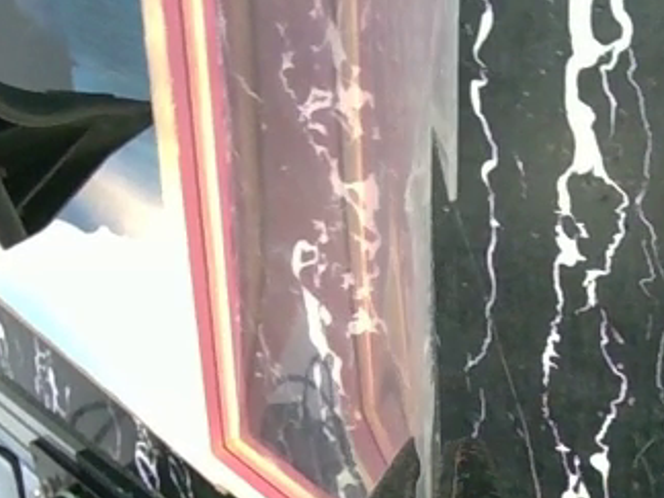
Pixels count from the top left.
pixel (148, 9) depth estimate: 360 millimetres
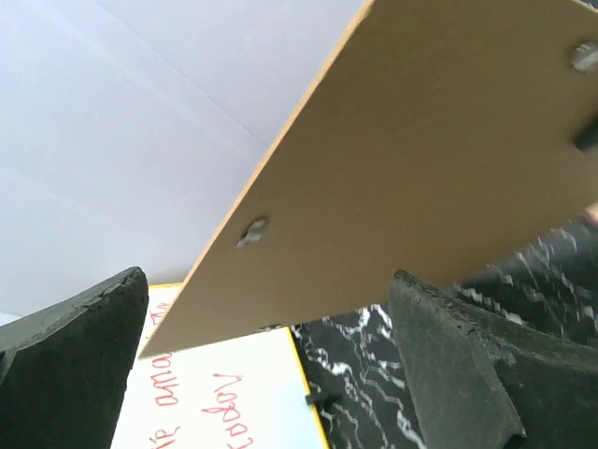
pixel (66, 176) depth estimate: 501 millimetres
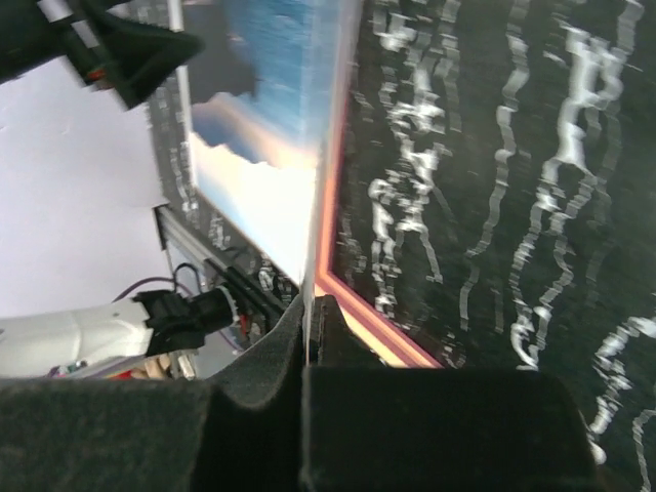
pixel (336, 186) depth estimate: 390 millimetres
